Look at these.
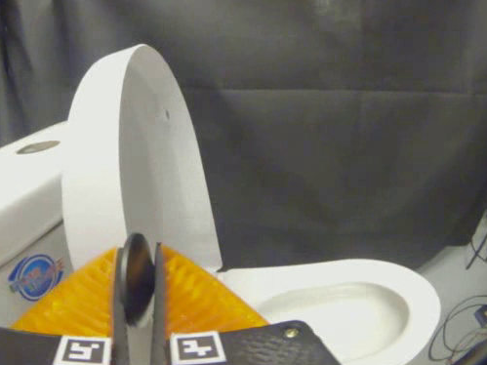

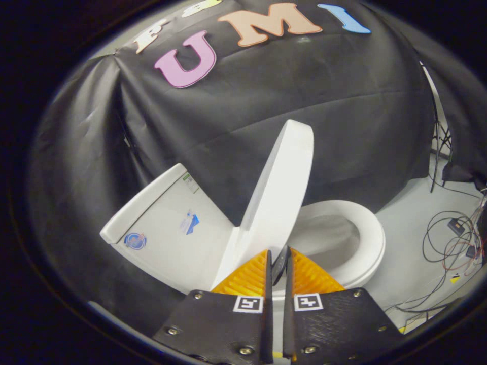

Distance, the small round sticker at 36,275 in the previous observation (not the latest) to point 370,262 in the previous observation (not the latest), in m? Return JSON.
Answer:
{"result_m": 0.506}
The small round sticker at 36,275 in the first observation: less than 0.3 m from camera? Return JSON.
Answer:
{"result": true}
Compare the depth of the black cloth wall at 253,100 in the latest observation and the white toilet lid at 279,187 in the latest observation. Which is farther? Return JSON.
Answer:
{"result": "black cloth wall"}
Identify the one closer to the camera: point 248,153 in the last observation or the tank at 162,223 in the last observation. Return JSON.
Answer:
{"result": "tank at 162,223 in the last observation"}
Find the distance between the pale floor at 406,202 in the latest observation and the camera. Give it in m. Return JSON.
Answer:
{"result_m": 0.604}
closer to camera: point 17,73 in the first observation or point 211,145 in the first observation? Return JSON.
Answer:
{"result": "point 17,73 in the first observation"}
